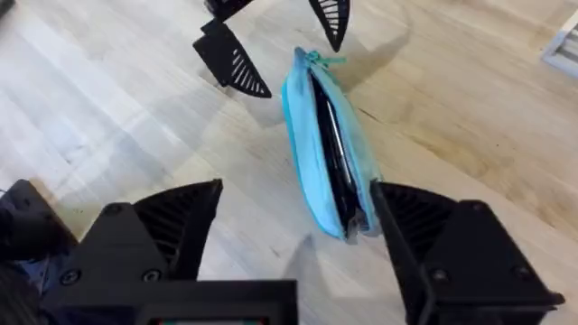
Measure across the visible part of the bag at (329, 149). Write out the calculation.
True size: about 21.1 cm
Edges: (294, 52), (358, 227)
Size in the image = sqrt((358 - 294)^2 + (227 - 52)^2) = 186 px
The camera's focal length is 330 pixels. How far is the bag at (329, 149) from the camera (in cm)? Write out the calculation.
Depth = focal length * true size / size in the image = 330 * 21.1 / 186 = 37.4 cm
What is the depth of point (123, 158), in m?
0.484
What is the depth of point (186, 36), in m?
0.540
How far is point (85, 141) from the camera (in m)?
0.509
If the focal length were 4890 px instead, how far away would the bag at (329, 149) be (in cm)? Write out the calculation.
Depth = focal length * true size / size in the image = 4890 * 21.1 / 186 = 554.7 cm
